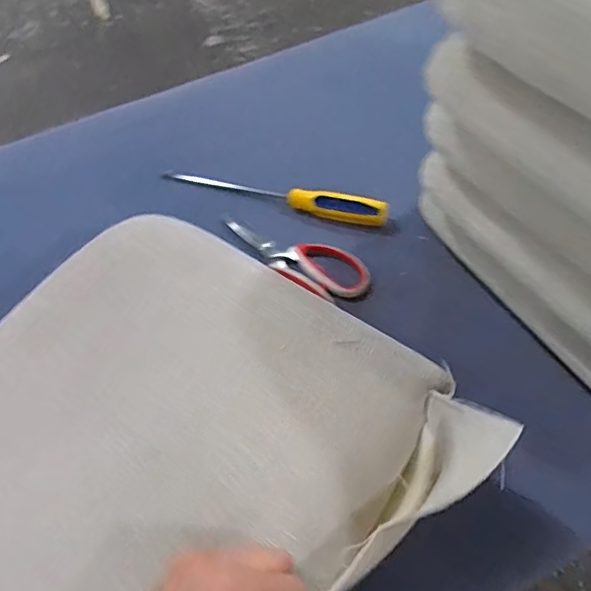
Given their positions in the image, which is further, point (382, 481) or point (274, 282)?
point (274, 282)

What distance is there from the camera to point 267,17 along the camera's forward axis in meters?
2.332

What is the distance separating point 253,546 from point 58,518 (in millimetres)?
148

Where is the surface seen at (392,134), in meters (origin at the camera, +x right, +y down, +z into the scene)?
(0.141, -0.235, 0.760)

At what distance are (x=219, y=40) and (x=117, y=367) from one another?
2.288 metres

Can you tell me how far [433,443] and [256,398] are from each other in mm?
138

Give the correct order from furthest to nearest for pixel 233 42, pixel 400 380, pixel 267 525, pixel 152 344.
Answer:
pixel 233 42 → pixel 152 344 → pixel 400 380 → pixel 267 525

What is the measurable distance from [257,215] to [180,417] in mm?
303

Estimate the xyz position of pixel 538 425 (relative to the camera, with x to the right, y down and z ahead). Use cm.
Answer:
(22.7, 12.1, 48.9)

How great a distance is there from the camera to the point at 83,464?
39.6cm

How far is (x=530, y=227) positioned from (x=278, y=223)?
11.71 inches

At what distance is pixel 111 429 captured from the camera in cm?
40.7

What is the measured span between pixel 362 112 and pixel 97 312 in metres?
0.494

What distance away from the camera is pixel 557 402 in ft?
1.598

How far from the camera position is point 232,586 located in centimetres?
28.1

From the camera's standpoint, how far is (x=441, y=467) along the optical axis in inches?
15.30

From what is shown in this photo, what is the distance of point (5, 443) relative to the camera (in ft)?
1.335

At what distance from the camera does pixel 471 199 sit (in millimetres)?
457

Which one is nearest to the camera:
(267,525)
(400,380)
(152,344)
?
(267,525)

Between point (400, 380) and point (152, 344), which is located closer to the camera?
point (400, 380)

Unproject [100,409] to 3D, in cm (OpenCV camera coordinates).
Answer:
(-15.6, 9.1, 41.7)

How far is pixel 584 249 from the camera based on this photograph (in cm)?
36.6

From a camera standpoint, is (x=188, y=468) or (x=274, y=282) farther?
(x=274, y=282)
